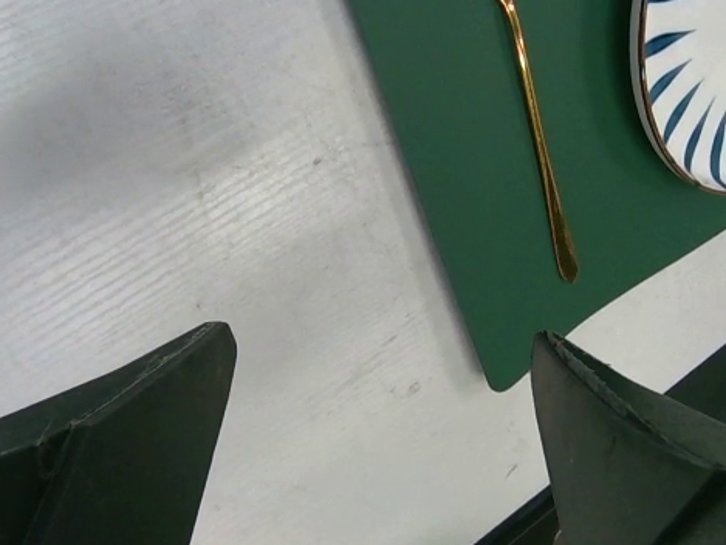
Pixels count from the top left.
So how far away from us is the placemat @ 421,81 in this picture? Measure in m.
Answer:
~0.249 meters.
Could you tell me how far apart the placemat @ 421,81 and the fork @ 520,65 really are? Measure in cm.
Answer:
~4.9 centimeters.
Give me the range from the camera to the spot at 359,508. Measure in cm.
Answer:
~32.4 centimeters.
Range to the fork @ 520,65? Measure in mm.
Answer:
~264 millimeters.
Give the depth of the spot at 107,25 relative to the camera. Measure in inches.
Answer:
~7.9 inches.
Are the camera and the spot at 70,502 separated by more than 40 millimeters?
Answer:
Yes.
